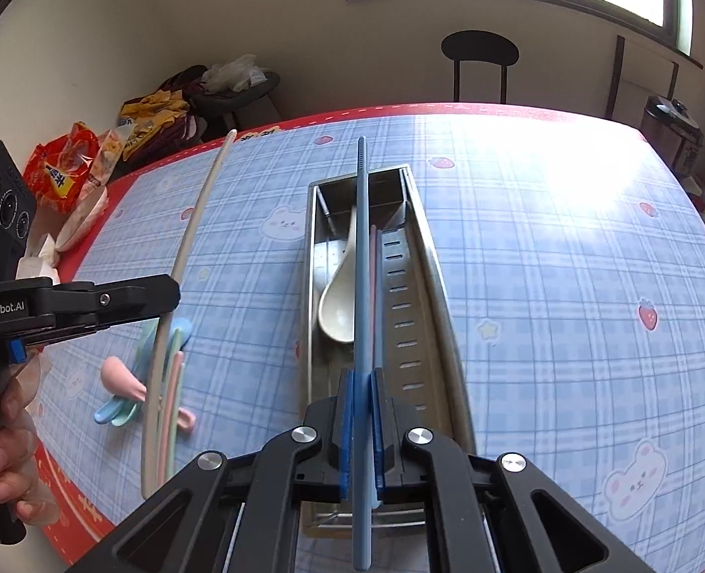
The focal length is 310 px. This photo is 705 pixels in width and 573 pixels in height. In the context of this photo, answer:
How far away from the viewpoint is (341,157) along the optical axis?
0.374 m

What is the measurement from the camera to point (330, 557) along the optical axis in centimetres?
14.3

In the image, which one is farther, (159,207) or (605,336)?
(159,207)

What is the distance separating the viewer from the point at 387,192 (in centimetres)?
29.2

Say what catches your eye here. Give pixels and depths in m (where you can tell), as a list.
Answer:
- white spoon (338, 295): 0.234 m
- white bowl (81, 221)
- blue checked cloth (559, 290): 0.210 m
- black stool (480, 57): 0.699 m
- pink chopstick (372, 266)

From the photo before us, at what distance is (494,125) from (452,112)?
0.072 meters

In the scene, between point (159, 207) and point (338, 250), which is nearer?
point (338, 250)

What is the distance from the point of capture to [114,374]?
223 mm

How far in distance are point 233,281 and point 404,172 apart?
7.81 inches

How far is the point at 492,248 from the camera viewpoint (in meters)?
0.248

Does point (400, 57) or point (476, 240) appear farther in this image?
point (400, 57)

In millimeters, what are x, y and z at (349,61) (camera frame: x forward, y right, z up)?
(922, -19, 850)

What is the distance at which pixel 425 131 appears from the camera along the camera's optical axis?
1.222 feet

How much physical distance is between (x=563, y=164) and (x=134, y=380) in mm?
534

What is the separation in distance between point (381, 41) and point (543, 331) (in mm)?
1122

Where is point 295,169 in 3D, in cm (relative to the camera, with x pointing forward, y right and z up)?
(38.4, -7.7, 15.7)

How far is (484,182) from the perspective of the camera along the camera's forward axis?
0.969 feet

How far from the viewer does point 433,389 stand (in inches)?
7.70
